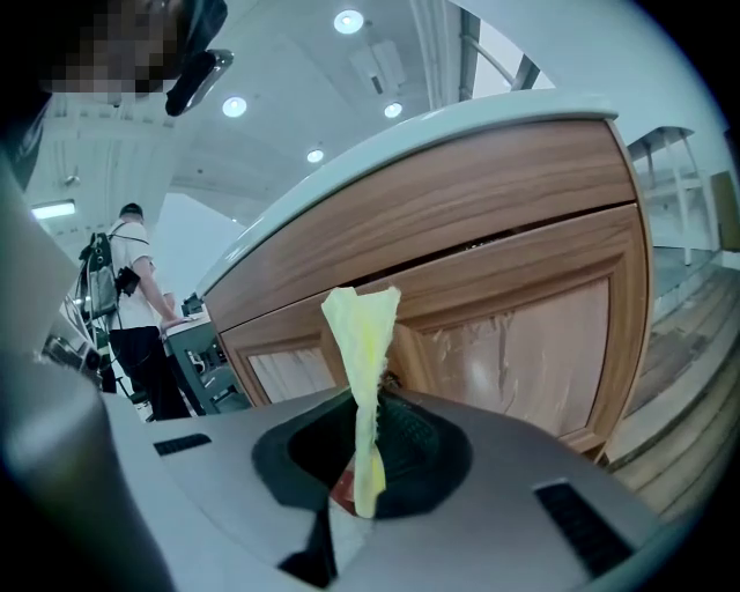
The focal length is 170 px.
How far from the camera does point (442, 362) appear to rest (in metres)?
0.132

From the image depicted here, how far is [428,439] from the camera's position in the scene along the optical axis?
54 mm

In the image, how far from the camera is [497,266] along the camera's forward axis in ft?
0.327

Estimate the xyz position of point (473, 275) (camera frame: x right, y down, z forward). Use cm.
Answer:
(7.0, -1.6, 10.7)

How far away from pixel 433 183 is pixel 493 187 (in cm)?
4.0

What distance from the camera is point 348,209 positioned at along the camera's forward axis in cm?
12.3

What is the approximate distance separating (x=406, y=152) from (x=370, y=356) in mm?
132

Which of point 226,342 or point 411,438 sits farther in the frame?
point 226,342

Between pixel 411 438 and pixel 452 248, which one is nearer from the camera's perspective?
pixel 411 438

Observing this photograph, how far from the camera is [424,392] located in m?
0.142

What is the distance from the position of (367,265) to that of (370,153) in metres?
0.083

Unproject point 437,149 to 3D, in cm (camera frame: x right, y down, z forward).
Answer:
(4.6, -10.1, 9.1)

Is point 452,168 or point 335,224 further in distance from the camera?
point 335,224

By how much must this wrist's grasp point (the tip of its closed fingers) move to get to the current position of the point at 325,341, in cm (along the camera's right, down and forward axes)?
(-3.5, -1.3, 5.8)

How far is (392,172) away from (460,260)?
7.7 centimetres

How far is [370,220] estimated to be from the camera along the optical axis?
0.120 m

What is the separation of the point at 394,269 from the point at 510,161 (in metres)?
0.111

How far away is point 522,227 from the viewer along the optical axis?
0.087m

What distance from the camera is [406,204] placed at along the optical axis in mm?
109

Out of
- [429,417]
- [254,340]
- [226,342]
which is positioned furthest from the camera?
[226,342]

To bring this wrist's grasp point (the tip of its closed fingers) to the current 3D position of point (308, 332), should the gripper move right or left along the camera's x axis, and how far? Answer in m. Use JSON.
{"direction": "left", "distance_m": 0.055}

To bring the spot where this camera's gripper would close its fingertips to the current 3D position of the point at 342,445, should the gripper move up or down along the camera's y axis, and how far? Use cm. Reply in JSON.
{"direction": "down", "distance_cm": 2.1}

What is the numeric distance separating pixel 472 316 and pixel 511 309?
2.9 centimetres

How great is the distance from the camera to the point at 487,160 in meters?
0.083

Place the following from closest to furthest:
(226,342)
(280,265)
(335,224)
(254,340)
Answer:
(335,224) < (280,265) < (254,340) < (226,342)

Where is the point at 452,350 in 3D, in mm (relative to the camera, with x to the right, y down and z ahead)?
(65, 40, 126)

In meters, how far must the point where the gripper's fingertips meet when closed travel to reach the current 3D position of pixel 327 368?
0.082
